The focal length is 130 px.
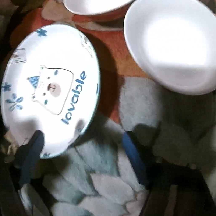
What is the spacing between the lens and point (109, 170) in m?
0.152

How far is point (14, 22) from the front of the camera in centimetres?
23.6

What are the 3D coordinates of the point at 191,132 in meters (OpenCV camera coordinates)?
(0.096, 0.028, 0.125)

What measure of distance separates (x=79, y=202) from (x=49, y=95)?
0.569ft

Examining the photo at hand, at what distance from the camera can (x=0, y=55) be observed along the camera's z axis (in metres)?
0.243

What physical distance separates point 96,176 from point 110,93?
0.359 feet

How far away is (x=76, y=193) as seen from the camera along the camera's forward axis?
0.536 feet

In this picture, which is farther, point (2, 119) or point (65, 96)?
point (2, 119)

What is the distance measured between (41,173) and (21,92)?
150 mm

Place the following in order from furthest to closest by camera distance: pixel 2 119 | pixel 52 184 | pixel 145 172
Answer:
pixel 2 119 → pixel 52 184 → pixel 145 172

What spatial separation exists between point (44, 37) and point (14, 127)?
0.154 metres

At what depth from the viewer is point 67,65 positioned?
16.5cm

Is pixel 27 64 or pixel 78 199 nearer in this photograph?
pixel 78 199

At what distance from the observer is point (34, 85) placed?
18.4 centimetres

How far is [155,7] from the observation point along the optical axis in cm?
10.2

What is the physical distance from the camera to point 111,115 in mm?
154

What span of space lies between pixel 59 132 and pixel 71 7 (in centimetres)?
16.8

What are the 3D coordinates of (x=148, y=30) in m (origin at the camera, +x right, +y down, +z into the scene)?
(0.048, -0.081, 0.118)

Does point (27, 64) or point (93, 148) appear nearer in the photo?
point (93, 148)

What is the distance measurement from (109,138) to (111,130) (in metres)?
0.010

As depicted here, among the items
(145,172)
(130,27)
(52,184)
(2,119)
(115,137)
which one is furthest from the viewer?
(2,119)

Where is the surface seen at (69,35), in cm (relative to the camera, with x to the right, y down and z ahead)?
(-4.6, -9.3, 14.3)

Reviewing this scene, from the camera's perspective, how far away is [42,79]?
180mm
